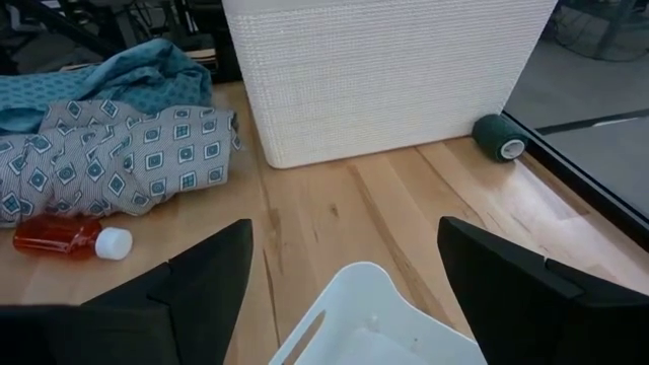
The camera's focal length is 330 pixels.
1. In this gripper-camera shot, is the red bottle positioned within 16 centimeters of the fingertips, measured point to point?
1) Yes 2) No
2
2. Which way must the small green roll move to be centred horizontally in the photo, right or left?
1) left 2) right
1
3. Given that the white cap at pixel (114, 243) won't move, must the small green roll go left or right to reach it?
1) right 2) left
2
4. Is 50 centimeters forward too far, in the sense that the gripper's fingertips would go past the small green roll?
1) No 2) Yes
2
